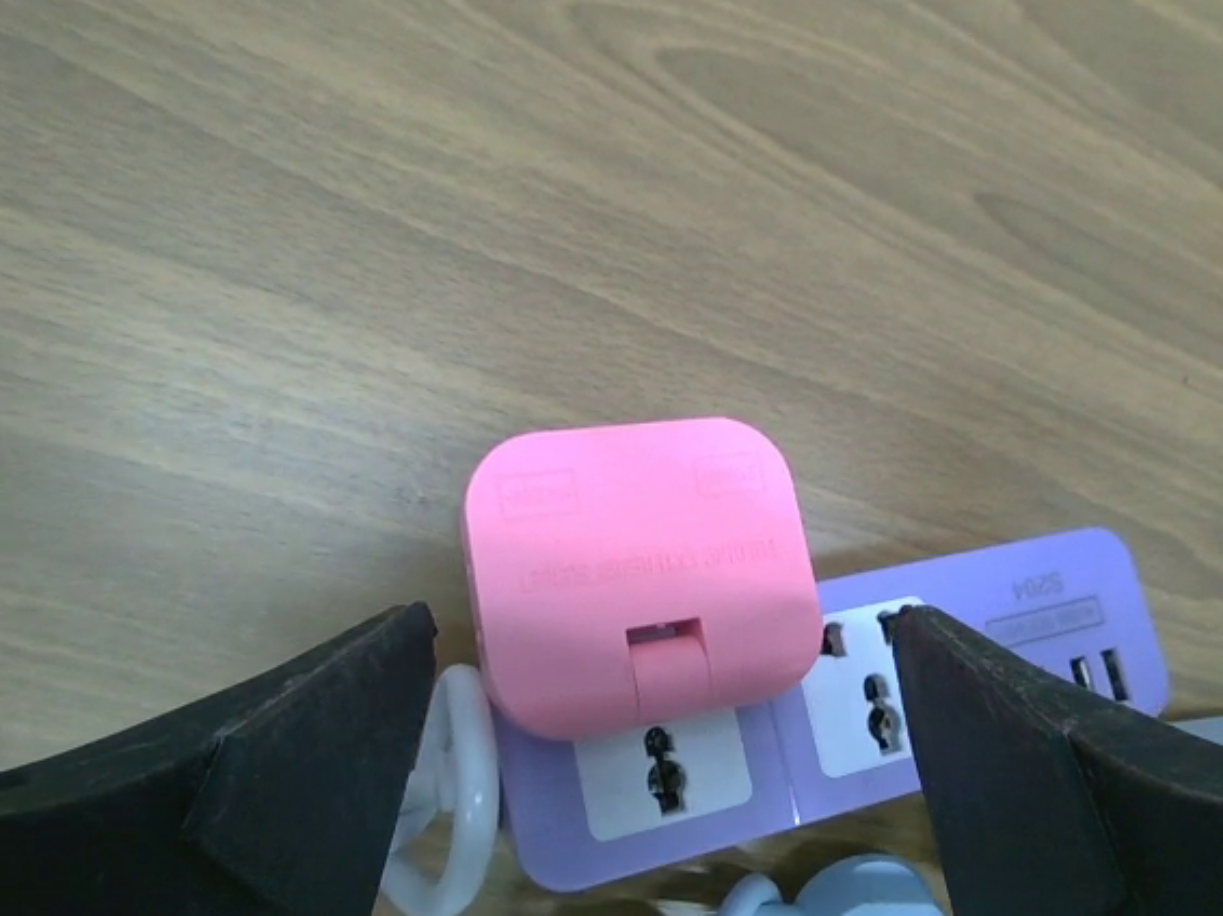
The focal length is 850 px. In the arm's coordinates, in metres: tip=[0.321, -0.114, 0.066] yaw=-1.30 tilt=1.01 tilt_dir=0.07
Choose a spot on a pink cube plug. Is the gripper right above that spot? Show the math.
Pink cube plug: at (632, 567)
Going straight down, the gripper lands at: (655, 621)
Offset right in the image ~ -0.004 m
Offset up in the image ~ 0.011 m
Image right, in the arm's axes = (cos(yaw), sin(yaw)) = (cos(-1.30), sin(-1.30)) = (0.267, -0.964)
Image up, in the arm's axes = (-sin(yaw), cos(yaw)) = (0.964, 0.267)
Move = offset right * image right + offset up * image up = -0.004 * (0.267, -0.964) + 0.011 * (0.964, 0.267) = (0.010, 0.007) m
New position = tip + move = (0.321, -0.114) + (0.010, 0.007) = (0.331, -0.107) m
Length of the move = sqrt(0.010**2 + 0.007**2) = 0.012 m
Lined up (within 0.02 m)? 0.012 < 0.02, so yes
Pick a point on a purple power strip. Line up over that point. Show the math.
Purple power strip: at (1033, 618)
Going straight down, the gripper lands at: (655, 621)
Offset right in the image ~ 0.095 m
Offset up in the image ~ -0.001 m
Image right, in the arm's axes = (cos(yaw), sin(yaw)) = (cos(-1.30), sin(-1.30)) = (0.267, -0.964)
Image up, in the arm's axes = (-sin(yaw), cos(yaw)) = (0.964, 0.267)
Move = offset right * image right + offset up * image up = 0.095 * (0.267, -0.964) + (-0.001) * (0.964, 0.267) = (0.024, -0.092) m
New position = tip + move = (0.321, -0.114) + (0.024, -0.092) = (0.345, -0.206) m
Length of the move = sqrt(0.024**2 + (-0.092)**2) = 0.095 m
Lined up to begin with (within 0.02 m)? 0.095 >= 0.02, so no
